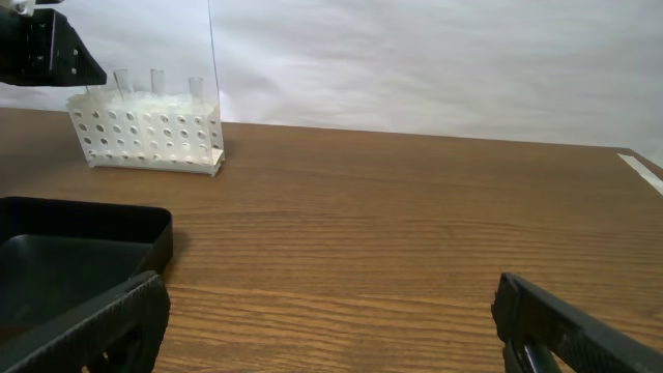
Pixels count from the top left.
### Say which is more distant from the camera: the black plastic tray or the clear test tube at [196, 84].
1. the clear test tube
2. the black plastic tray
1

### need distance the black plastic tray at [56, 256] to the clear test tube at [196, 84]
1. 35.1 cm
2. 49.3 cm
1

